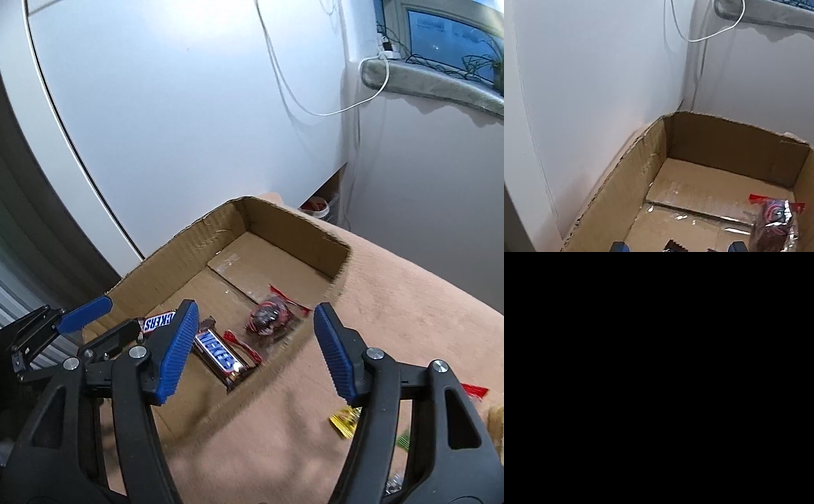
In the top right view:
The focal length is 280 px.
How far does point column 628, row 80 sit from the red-ended dark snack pack near column 776, row 225? Roughly is fine. Around 10 inches
From where this photo was taken, how far away is the red-ended dark snack pack near column 776, row 225? Roughly is fine. Around 8 inches
What distance is point column 557, row 148 from the camera at? Roughly is fine. Around 8 inches
I want the one farther from the camera, point column 628, row 80 or point column 798, row 40. Point column 798, row 40
What's the depth to point column 664, row 23? Roughly is fine. Around 18 inches
Point column 557, row 148 from point column 648, row 158, distance? Roughly is fine. Around 4 inches
